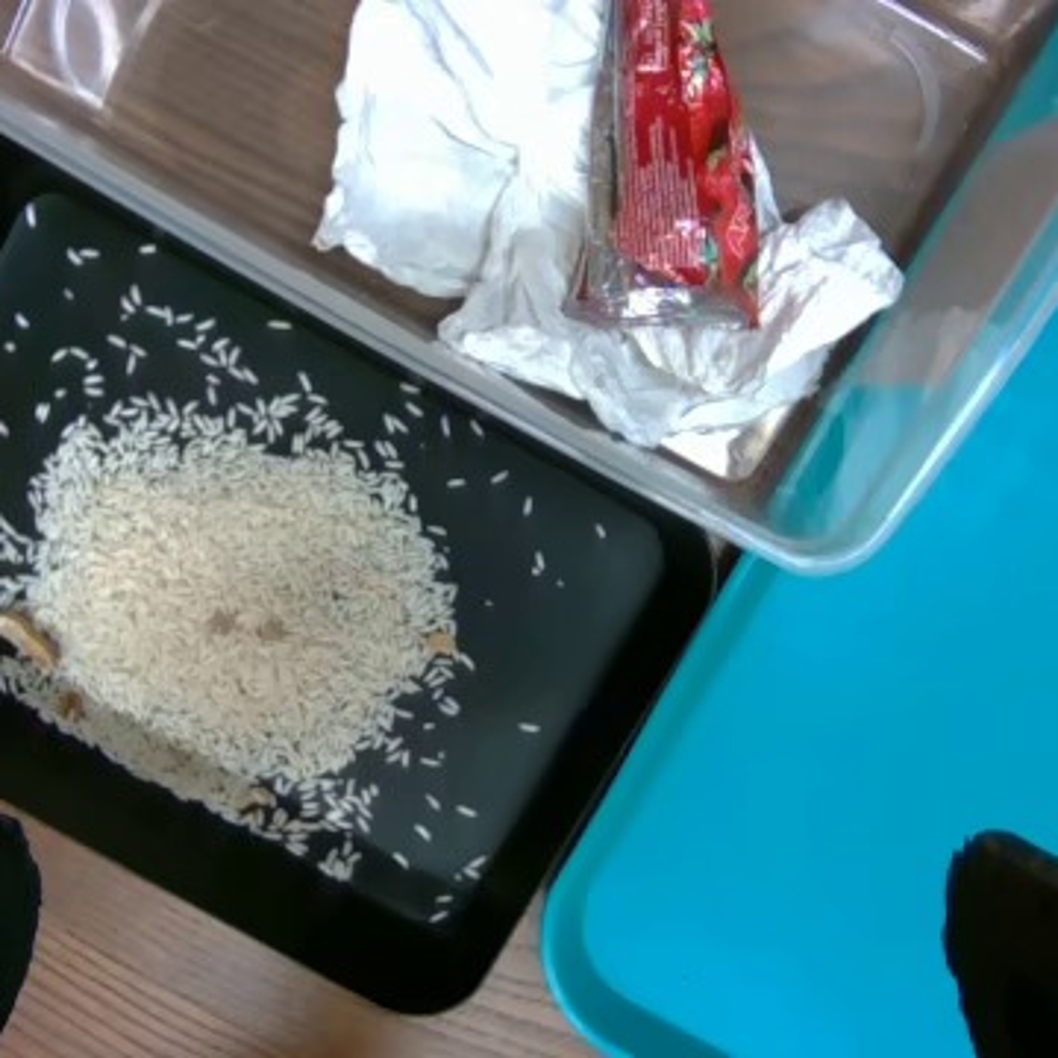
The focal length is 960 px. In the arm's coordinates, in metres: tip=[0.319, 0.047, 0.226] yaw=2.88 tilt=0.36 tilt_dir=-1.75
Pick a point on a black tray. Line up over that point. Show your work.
Black tray: pixel (412, 965)
Spot straight below the gripper: (517, 568)
Error right in the image ≈ -0.033 m
Error up in the image ≈ -0.138 m
Image right, in the arm's axes = (cos(yaw), sin(yaw)) = (cos(2.88), sin(2.88)) = (-0.966, 0.259)
Image up, in the arm's axes = (-sin(yaw), cos(yaw)) = (-0.259, -0.966)
Move = error right × image right + error up × image up = -0.033 × (-0.966, 0.259) + (-0.138) × (-0.259, -0.966) = (0.068, 0.125) m
New position = tip + move = (0.319, 0.047) + (0.068, 0.125) = (0.387, 0.172) m
Distance to move = √(0.068² + 0.125²) = 0.142 m
Lined up before the move (within 0.02 m)? 0.142 ≥ 0.02, so no
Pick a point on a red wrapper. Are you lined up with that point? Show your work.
Red wrapper: pixel (674, 233)
Spot straight below the gripper: (517, 568)
Error right in the image ≈ 0.042 m
Error up in the image ≈ 0.099 m
Image right, in the arm's axes = (cos(yaw), sin(yaw)) = (cos(2.88), sin(2.88)) = (-0.966, 0.259)
Image up, in the arm's axes = (-sin(yaw), cos(yaw)) = (-0.259, -0.966)
Move = error right × image right + error up × image up = 0.042 × (-0.966, 0.259) + 0.099 × (-0.259, -0.966) = (-0.066, -0.085) m
New position = tip + move = (0.319, 0.047) + (-0.066, -0.085) = (0.253, -0.038) m
Distance to move = √((-0.066)² + (-0.085)²) = 0.108 m
Lined up (within 0.02 m)? 0.108 ≥ 0.02, so no
